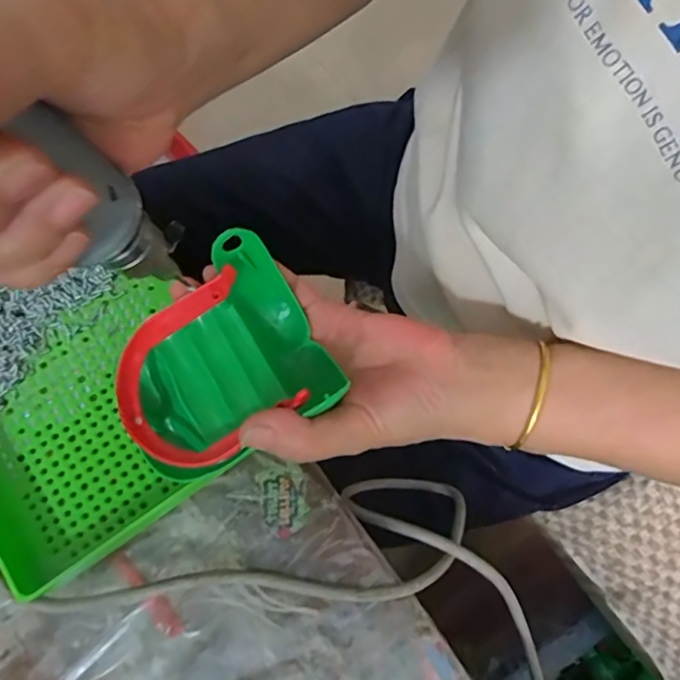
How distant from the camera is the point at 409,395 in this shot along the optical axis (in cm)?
25.5

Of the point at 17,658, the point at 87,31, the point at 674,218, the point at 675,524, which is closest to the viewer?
the point at 87,31

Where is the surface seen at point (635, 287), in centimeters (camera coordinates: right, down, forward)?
(11.6, -2.1, 20.8)

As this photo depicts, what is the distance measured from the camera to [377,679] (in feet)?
0.91

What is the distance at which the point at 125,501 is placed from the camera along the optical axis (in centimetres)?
29.6

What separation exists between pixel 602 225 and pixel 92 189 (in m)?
0.18

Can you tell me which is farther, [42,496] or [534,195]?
[42,496]

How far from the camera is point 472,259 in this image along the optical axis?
1.073 feet

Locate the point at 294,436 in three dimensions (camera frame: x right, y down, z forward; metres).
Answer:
(-0.019, 0.040, 0.220)

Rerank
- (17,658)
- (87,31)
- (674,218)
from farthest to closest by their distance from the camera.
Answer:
(17,658)
(674,218)
(87,31)

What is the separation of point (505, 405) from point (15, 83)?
236 mm

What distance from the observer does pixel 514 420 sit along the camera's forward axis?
0.27 m

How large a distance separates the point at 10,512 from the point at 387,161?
39.6cm

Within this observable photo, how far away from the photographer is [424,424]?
260mm

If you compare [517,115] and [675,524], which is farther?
[675,524]

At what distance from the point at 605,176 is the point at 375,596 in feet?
0.77

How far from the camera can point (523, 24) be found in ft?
0.65

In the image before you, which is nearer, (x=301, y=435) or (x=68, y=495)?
(x=301, y=435)

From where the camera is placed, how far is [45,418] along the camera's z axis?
30.9 cm

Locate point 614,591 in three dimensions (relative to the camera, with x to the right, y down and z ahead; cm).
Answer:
(24.2, 22.2, 46.9)

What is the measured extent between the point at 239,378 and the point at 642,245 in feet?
0.59

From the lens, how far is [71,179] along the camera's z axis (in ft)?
0.44

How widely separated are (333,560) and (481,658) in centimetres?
35.9
